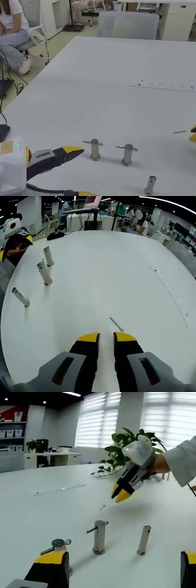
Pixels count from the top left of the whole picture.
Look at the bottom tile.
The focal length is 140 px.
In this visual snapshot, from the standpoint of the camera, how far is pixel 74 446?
4.329 metres

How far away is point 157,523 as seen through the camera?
1.159 ft

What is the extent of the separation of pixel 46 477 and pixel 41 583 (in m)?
0.795

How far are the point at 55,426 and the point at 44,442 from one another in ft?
7.172

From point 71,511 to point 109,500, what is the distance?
0.542 feet

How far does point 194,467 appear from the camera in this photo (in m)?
0.299

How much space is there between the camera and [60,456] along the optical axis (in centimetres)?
349.3

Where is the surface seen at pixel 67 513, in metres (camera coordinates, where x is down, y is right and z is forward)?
(0.067, -0.091, 0.387)

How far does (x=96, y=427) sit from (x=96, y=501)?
11.636ft

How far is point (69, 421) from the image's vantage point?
4.412 metres

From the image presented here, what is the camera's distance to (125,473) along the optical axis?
0.414m

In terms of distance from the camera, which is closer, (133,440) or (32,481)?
(32,481)

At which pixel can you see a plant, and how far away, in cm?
[117,454], 91.4 cm

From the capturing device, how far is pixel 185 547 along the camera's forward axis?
0.805 ft

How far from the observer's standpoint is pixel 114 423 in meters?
3.069

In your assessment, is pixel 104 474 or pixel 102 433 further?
pixel 102 433

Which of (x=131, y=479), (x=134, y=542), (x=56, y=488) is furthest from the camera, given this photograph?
(x=56, y=488)

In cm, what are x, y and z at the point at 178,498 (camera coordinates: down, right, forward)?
(4.0, 39.6, 59.1)
